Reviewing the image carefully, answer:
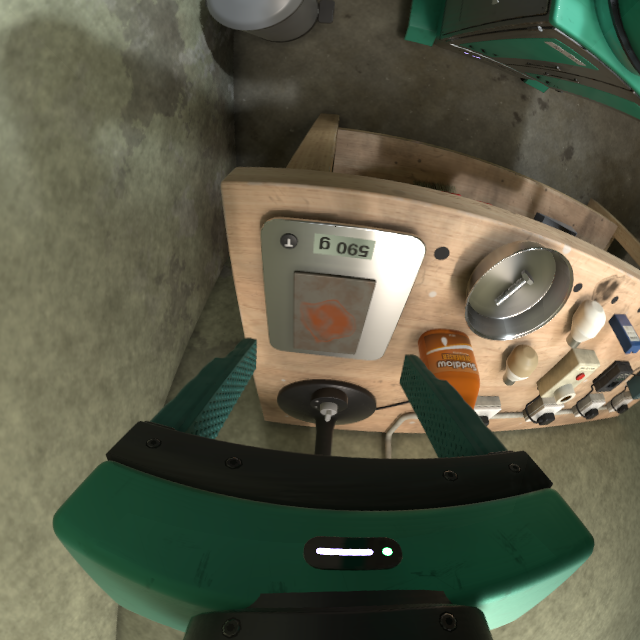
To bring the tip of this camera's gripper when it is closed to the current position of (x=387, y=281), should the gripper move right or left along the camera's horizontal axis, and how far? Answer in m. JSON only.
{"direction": "right", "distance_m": 0.067}

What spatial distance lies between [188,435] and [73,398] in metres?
0.50

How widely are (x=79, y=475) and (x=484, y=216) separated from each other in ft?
2.44

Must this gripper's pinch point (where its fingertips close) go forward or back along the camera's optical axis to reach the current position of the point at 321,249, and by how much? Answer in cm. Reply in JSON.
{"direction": "forward", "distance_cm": 7.5}

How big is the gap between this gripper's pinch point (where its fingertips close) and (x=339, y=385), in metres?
0.31

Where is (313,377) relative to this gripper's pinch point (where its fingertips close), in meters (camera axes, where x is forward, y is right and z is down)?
(0.305, -0.019, 0.074)

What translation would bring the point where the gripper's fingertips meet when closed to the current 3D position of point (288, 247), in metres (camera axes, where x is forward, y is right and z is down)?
(0.073, -0.039, -0.104)

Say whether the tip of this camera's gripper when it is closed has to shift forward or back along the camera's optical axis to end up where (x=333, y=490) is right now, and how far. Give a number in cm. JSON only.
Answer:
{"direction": "back", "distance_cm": 14.6}

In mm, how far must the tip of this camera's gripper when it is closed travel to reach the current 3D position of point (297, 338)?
184

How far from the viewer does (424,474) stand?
0.216 ft

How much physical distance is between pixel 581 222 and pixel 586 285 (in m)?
0.91

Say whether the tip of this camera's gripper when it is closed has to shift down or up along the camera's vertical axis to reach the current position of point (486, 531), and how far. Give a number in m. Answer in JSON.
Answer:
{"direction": "down", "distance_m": 0.016}

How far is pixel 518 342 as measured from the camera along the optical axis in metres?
0.39

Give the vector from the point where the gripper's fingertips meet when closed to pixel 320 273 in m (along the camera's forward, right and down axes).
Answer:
(0.096, -0.007, -0.081)

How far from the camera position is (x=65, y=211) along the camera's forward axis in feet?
0.97

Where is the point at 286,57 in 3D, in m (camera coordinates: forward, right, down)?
(0.693, -0.117, -0.920)

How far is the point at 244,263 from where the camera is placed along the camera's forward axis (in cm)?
32.4

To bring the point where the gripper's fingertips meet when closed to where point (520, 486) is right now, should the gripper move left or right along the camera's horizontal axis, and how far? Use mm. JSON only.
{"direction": "right", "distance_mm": 49}

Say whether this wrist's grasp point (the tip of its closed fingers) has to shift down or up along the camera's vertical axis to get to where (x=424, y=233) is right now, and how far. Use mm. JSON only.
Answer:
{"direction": "up", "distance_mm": 121}

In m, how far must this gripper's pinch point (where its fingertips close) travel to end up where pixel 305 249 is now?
0.13
